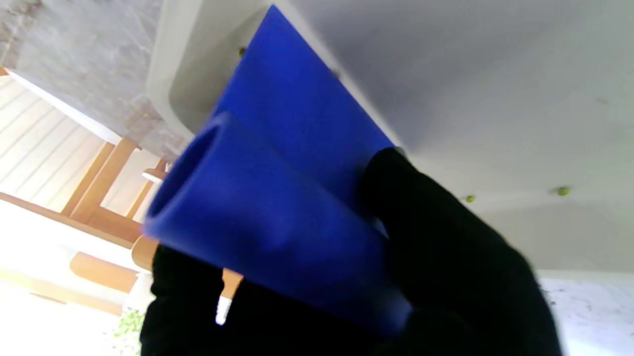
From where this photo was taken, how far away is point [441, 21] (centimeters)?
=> 9.5 centimeters
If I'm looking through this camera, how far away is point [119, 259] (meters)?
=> 0.288 meters
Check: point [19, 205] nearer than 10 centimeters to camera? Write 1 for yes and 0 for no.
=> 0
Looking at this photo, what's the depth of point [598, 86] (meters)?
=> 0.096 meters
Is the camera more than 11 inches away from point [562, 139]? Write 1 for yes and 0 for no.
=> 0
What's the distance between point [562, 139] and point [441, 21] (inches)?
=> 3.2 inches
